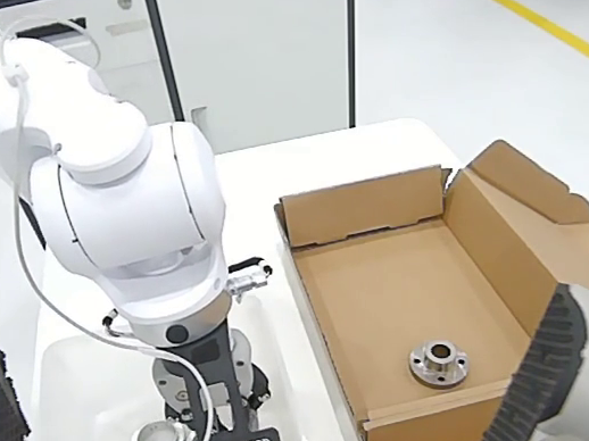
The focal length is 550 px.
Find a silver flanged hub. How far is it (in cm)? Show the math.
Pixel: (439, 365)
Edge pixels: (409, 363), (467, 363)
Size in pixels = 467 − 409 = 58 px
Real size ≈ 5.7 cm
Distance = focal length × real size ÷ size in pixels = 550 × 5.7 ÷ 58 = 54.1 cm
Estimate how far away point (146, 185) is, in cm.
30.0
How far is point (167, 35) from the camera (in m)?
1.00
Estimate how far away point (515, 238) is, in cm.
57.3
